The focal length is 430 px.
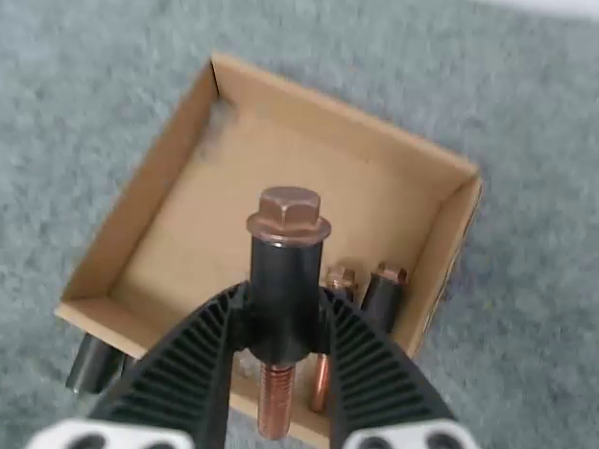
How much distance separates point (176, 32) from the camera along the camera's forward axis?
31.1 cm

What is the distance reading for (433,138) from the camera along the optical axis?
0.278 meters

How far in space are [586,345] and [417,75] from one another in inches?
7.77

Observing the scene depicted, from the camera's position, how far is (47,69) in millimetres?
305

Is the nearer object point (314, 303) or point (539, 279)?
point (314, 303)

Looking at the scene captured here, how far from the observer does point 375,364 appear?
0.316ft

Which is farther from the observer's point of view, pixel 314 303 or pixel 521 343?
pixel 521 343

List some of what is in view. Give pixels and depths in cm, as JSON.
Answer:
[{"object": "cardboard box", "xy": [330, 114], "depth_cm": 24.3}]

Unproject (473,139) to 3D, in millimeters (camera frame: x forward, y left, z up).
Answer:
(278, -113, 55)

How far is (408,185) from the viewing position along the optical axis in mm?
266

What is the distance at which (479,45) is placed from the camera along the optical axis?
30.4cm

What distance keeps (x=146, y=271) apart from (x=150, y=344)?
53mm

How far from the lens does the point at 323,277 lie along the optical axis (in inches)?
9.73

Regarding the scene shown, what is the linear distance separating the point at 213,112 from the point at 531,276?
21.9cm

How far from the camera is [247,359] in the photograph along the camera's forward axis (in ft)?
0.771

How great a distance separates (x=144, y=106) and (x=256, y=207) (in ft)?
0.347

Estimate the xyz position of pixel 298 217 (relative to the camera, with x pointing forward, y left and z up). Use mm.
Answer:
(110, 0, 2)

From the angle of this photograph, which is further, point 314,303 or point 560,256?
point 560,256
